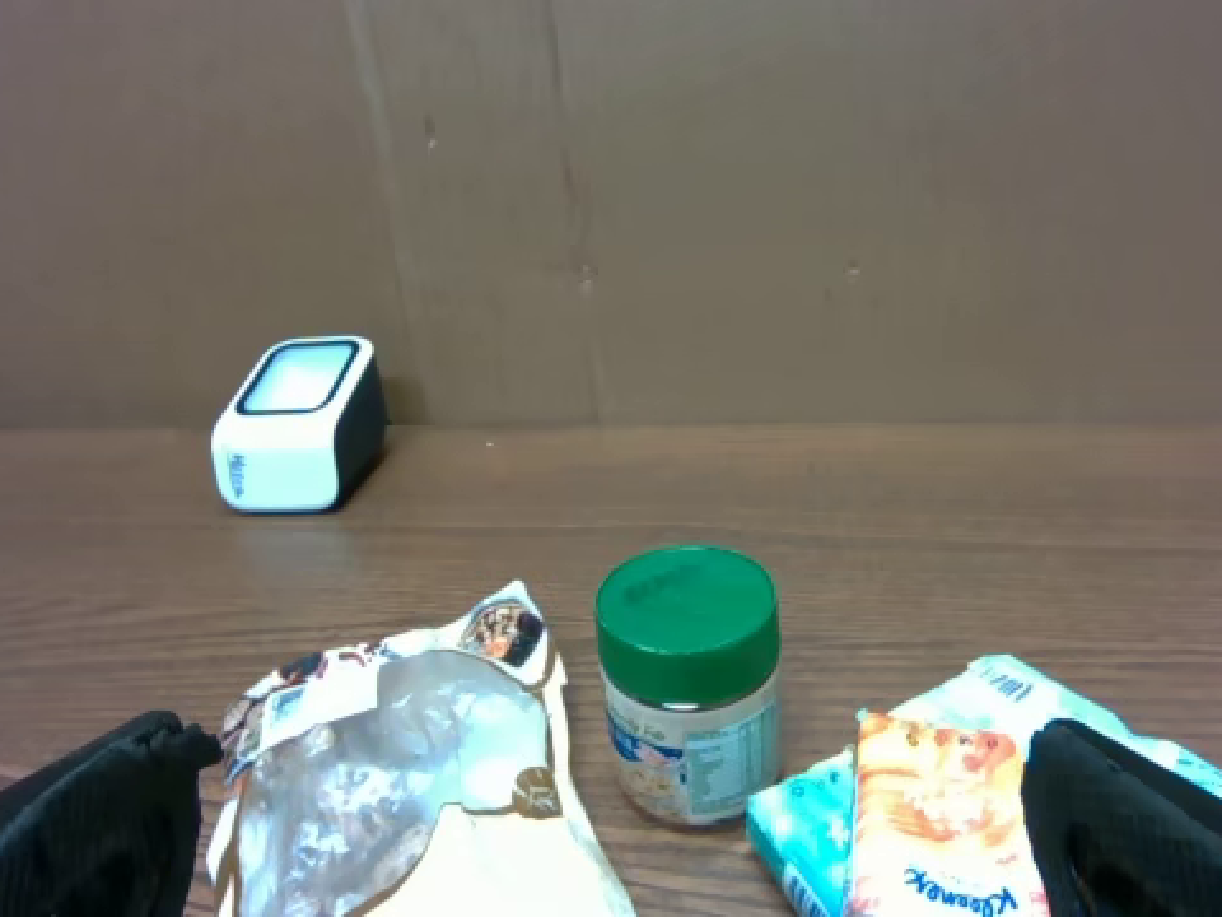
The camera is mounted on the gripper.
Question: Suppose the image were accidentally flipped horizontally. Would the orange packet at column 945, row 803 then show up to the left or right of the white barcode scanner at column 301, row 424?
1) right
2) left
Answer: 2

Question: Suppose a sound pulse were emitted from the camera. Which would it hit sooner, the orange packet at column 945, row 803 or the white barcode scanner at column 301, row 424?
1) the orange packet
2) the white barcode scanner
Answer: 1

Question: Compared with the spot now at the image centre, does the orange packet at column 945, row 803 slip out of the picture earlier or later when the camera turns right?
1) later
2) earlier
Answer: 1

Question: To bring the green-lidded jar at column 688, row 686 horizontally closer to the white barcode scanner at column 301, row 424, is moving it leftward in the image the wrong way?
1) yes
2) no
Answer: 2

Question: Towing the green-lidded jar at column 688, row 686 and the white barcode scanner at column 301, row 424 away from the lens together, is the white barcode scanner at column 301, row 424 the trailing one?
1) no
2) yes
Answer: 1

